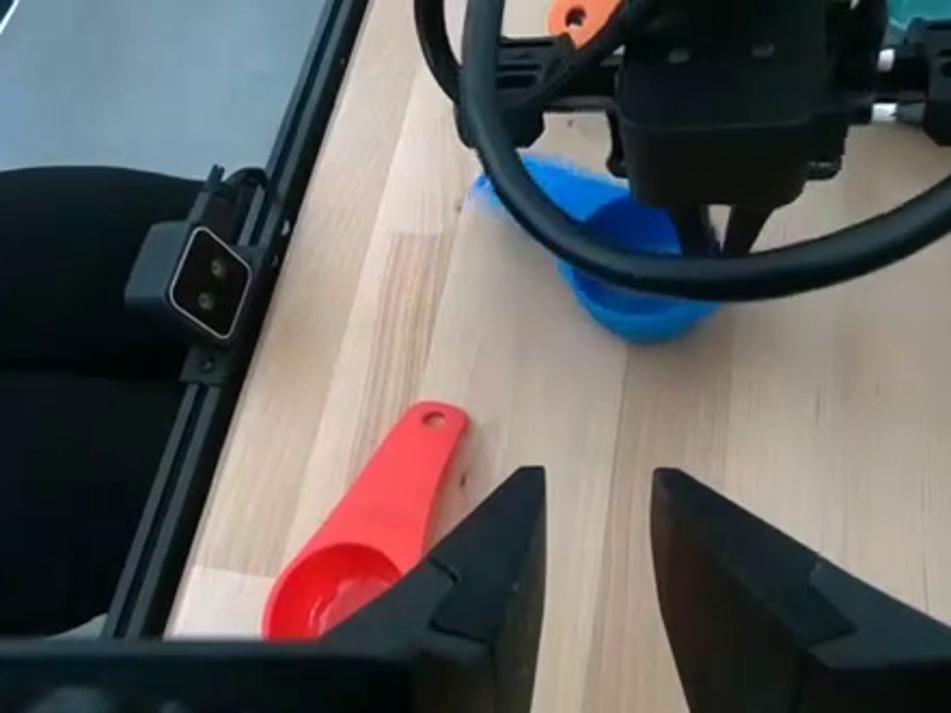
> Going to the red cup at pixel (361, 539) after the blue cup at pixel (643, 317), would the gripper head right or left?
Left.
> From the camera's view, would pushing the red cup at pixel (361, 539) on its right side make it slide toward the blue cup at pixel (643, 317)?
No.
